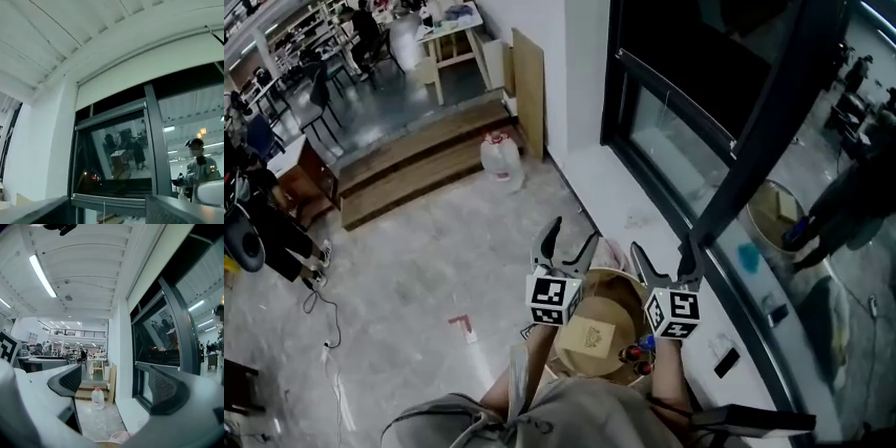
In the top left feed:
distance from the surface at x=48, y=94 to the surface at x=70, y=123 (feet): 2.5
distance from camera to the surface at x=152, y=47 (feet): 3.8
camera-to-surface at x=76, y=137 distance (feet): 4.0
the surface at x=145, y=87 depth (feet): 3.3
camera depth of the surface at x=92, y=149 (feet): 3.5
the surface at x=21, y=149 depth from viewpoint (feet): 4.8
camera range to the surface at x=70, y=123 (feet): 4.1
